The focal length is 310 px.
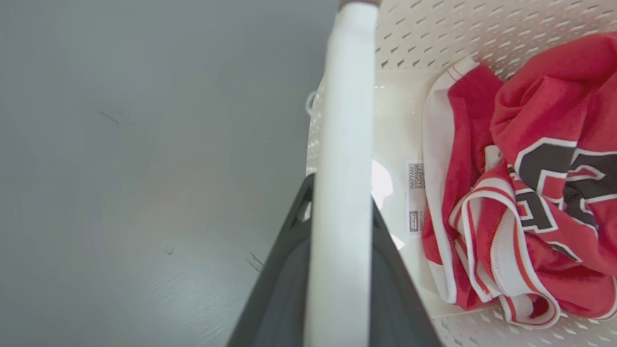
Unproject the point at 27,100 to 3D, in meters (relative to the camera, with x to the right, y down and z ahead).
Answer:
(-0.201, -0.052, 0.219)

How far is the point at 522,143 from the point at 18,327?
346 mm

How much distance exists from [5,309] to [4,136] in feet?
0.404

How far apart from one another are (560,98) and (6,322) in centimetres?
37.1

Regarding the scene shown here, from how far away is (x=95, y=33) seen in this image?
0.224m

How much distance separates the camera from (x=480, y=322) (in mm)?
217

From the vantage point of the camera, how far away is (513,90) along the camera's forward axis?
155 millimetres

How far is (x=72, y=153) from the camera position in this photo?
0.222 metres

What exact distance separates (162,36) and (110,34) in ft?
0.120

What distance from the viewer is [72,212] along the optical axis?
0.732ft

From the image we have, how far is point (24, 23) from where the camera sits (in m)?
0.219

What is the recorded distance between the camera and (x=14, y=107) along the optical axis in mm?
218

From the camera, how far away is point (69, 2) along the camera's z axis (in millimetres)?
221

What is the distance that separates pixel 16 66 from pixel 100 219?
125mm

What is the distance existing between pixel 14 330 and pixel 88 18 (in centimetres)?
23.2

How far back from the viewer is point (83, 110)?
0.223 metres

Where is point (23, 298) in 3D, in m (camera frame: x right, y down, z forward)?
(-0.203, 0.089, 0.220)

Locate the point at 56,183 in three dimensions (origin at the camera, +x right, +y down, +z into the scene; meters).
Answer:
(-0.179, 0.007, 0.221)
